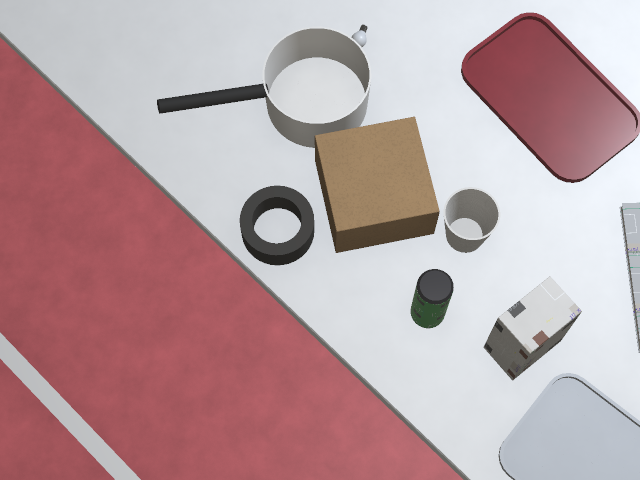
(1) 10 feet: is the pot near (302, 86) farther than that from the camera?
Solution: Nope.
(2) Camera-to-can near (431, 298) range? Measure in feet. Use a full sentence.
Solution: The can near (431, 298) appears at a camera distance of 5.6 feet.
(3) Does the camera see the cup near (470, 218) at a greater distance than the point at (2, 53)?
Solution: Nope.
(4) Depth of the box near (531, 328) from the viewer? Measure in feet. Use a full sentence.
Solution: The camera sees the box near (531, 328) at a depth of 5.5 feet.
